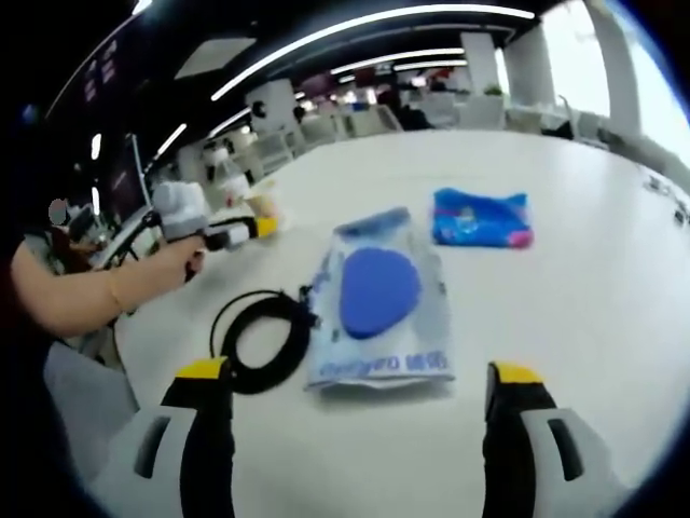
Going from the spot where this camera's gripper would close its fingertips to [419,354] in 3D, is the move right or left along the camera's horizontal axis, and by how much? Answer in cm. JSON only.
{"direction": "right", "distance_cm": 3.4}

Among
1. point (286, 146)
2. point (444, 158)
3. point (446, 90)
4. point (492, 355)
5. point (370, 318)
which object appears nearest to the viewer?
point (492, 355)

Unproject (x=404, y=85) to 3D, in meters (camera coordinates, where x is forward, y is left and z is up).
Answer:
(3.891, -1.109, 3.948)

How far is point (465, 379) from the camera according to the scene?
135 millimetres

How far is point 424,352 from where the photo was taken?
5.84 inches

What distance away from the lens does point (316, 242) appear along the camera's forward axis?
325mm

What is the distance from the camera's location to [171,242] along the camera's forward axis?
0.734ft

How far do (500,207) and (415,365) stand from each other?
22.3 centimetres

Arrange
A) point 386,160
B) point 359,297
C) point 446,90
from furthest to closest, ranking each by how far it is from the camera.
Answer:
point 446,90, point 386,160, point 359,297

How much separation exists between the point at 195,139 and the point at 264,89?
210.9cm

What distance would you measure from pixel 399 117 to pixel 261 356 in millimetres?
2096

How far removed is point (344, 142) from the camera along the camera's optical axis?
96.4 centimetres

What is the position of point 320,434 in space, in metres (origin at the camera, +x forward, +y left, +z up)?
(0.128, 0.024, -0.122)

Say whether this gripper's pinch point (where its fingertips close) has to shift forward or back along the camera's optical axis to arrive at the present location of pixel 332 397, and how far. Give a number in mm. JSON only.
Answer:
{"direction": "forward", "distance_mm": 22}

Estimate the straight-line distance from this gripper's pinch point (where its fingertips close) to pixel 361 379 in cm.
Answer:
2.2

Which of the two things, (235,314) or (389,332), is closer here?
(389,332)

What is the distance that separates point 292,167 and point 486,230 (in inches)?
30.19

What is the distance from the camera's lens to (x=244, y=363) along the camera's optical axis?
19.0cm

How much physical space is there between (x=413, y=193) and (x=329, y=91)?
345.3 cm

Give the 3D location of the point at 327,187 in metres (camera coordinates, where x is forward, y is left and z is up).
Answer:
(0.505, 0.064, 0.174)

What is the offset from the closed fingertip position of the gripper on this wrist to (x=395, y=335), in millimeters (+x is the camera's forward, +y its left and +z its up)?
(44, -20, -1)

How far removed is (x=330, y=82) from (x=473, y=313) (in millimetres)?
3718

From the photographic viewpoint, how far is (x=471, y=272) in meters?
0.21

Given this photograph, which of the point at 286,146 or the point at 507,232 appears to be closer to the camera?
the point at 507,232

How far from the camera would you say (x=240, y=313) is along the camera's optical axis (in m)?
0.23

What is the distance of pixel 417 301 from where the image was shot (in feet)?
0.62

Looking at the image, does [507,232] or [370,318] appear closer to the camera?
[370,318]
